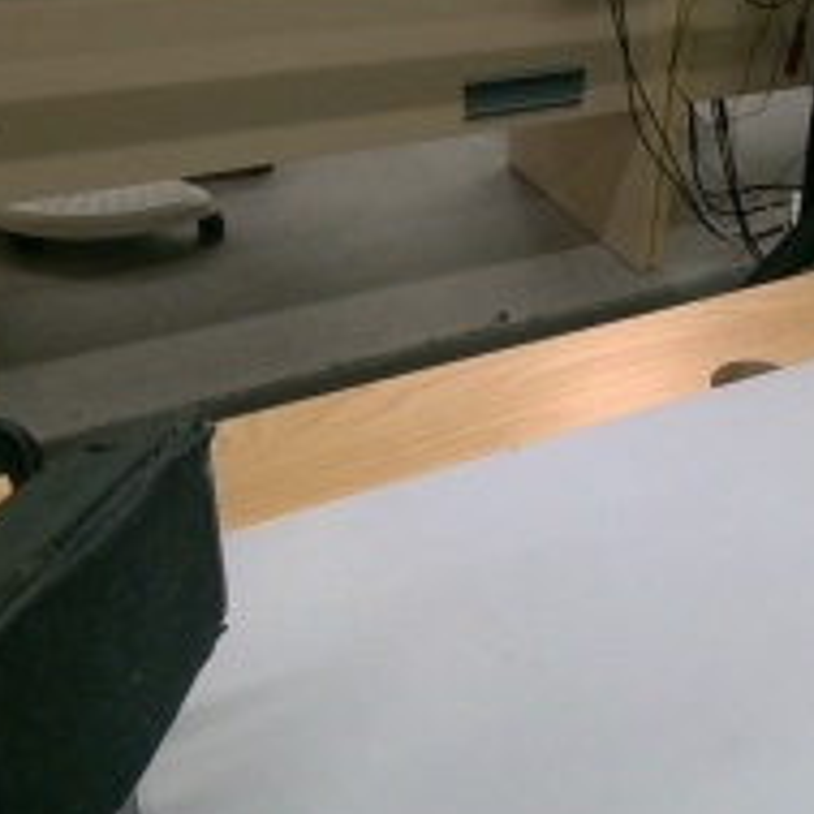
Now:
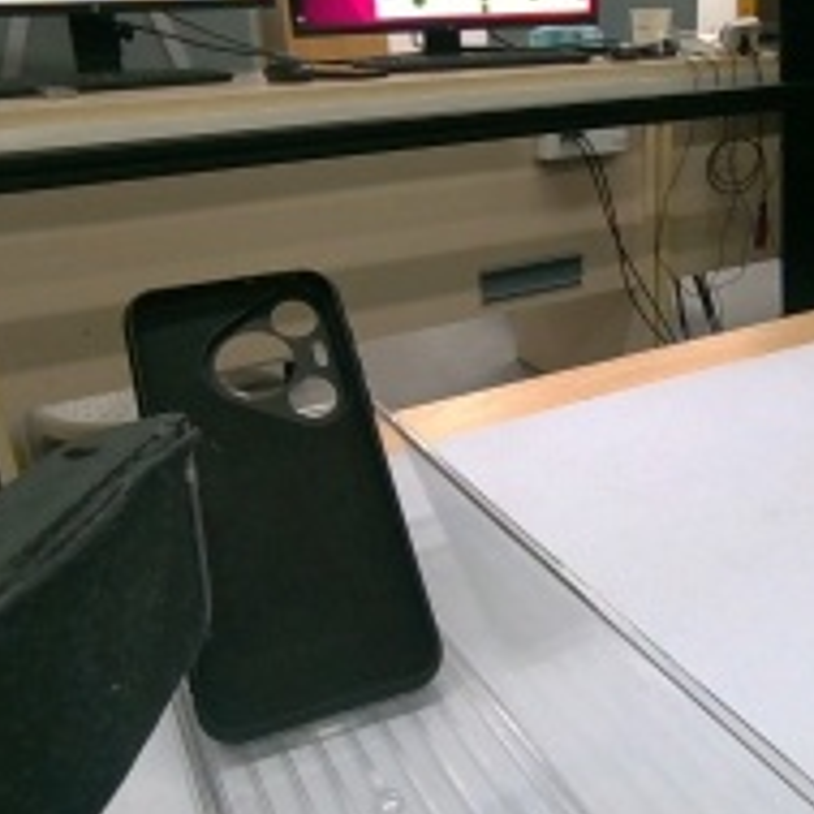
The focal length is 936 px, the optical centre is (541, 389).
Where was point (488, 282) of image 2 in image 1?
[474, 94]
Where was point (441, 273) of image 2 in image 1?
[421, 82]
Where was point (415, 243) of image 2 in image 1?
[390, 45]
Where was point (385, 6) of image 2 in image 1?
out of view
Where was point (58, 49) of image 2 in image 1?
out of view
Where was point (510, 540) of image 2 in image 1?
out of view
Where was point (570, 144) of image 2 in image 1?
out of view
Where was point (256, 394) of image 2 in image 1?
out of view
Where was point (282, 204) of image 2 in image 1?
out of view
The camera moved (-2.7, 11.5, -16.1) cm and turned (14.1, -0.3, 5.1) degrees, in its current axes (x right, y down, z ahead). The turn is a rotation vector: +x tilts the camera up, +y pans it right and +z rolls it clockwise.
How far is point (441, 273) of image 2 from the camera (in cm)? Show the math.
In image 1: (421, 82)
Lens distortion: small
Corrected for the turn = (421, 82) rotated by (-14.1, 0.3, -5.1) degrees = (416, 333)
Shift in y = 333 - 273 = 60 px
Pixels from centre = 333 - 389 = -56 px
Depth = (focal length · move down - pixels from centre · move ahead) / shift = (936 · 11.5 - (-56) · (-16.1)) / 60 = (10764 - 901.6) / 60 = 9862.4 / 60 = 164.4 cm
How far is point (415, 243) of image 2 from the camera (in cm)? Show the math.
In image 1: (390, 45)
Lens distortion: small
Corrected for the turn = (390, 45) rotated by (-14.1, 0.3, -5.1) degrees = (385, 303)
Shift in y = 303 - 243 = 60 px
Pixels from centre = 303 - 389 = -86 px
Depth = (focal length · move down - pixels from centre · move ahead) / shift = (936 · 11.5 - (-86) · (-16.1)) / 60 = (10764 - 1384.6) / 60 = 9379.4 / 60 = 156.3 cm
